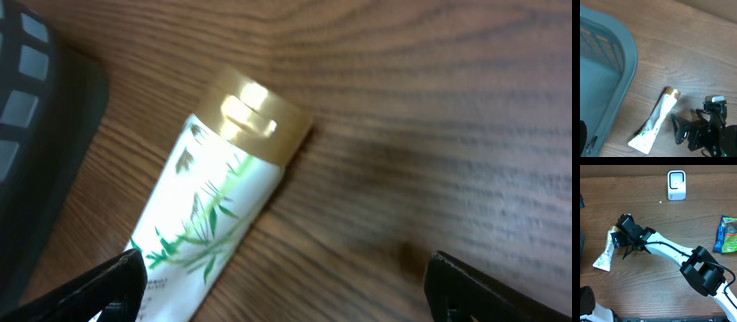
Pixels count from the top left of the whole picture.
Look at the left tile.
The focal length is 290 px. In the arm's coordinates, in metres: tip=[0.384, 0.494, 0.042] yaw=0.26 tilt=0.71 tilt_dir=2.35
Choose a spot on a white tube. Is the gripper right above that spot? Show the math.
White tube: pixel (210, 210)
Going straight down, the gripper lands at: (322, 248)
Offset right in the image ≈ -0.036 m
Offset up in the image ≈ 0.017 m
Image right, in the arm's axes = (cos(yaw), sin(yaw)) = (cos(0.26), sin(0.26)) = (0.966, 0.257)
Image up, in the arm's axes = (-sin(yaw), cos(yaw)) = (-0.257, 0.966)
Move = offset right × image right + offset up × image up = -0.036 × (0.966, 0.257) + 0.017 × (-0.257, 0.966) = (-0.039, 0.007) m
New position = tip + move = (0.384, 0.494) + (-0.039, 0.007) = (0.345, 0.501) m
Distance to move = √((-0.039)² + 0.007²) = 0.040 m
Lined up (within 0.02 m)? 0.040 ≥ 0.02, so no
